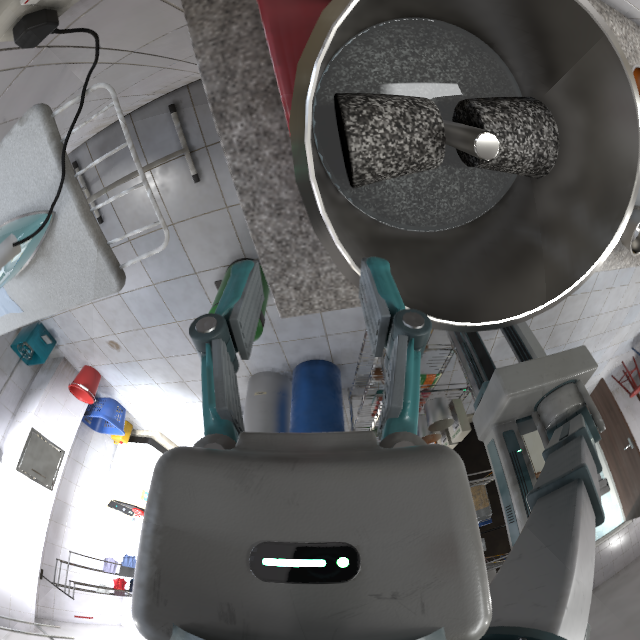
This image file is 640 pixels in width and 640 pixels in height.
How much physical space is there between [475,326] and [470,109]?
0.191 metres

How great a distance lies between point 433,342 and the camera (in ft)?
5.999

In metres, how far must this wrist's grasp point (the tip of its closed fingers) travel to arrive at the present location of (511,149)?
0.222

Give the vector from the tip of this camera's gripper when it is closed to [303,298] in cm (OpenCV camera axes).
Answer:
(-2.4, -2.5, 36.4)

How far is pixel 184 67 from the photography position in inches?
22.30

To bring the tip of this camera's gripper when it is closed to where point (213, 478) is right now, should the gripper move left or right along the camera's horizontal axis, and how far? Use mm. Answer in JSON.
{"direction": "left", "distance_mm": 17}

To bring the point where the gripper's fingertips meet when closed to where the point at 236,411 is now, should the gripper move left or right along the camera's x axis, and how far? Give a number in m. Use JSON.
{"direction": "left", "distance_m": 0.022}

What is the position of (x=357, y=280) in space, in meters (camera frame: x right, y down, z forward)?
(0.023, -0.024, 0.175)

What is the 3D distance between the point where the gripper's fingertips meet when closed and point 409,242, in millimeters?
200

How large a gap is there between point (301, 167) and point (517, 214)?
0.872 ft

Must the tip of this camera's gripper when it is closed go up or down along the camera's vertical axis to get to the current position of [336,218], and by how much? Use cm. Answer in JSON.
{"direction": "up", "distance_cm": 5.6}

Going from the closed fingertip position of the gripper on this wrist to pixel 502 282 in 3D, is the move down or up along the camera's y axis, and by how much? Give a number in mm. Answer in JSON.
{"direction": "up", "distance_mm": 22}

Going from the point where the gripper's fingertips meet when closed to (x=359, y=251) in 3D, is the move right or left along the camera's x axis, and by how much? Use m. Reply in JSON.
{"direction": "right", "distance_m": 0.032}

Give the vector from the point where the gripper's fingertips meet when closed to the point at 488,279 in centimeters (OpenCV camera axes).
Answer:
(16.2, -2.5, 10.1)

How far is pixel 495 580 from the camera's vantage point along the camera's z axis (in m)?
0.103

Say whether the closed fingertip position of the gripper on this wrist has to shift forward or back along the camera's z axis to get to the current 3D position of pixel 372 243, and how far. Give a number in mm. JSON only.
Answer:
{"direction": "forward", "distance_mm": 107}

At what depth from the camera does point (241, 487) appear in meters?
0.048

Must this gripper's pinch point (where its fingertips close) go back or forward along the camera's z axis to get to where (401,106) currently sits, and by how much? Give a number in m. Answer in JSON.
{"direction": "forward", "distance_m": 0.039}

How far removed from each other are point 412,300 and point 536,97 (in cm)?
26.7

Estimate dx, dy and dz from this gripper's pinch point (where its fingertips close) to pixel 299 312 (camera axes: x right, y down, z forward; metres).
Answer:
(-0.033, -0.001, 0.386)
